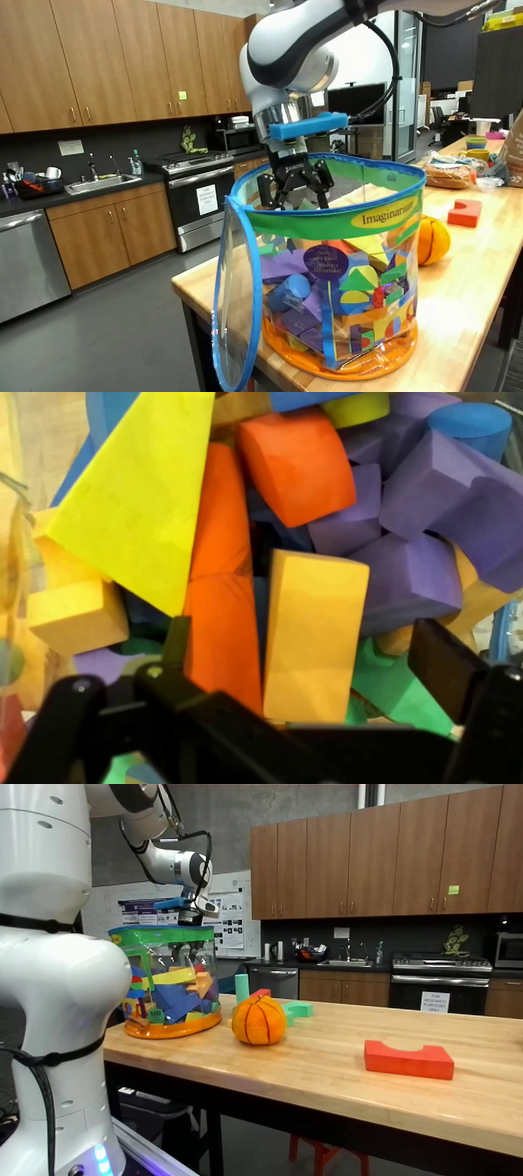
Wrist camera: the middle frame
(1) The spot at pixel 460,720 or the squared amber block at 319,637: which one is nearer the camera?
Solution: The spot at pixel 460,720.
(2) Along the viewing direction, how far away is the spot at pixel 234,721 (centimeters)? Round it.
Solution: Approx. 9 cm.
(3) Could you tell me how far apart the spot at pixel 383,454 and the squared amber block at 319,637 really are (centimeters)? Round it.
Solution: Approx. 11 cm.
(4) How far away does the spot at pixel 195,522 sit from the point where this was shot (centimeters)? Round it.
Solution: Approx. 19 cm.
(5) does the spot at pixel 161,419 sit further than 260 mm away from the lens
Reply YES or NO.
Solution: NO.
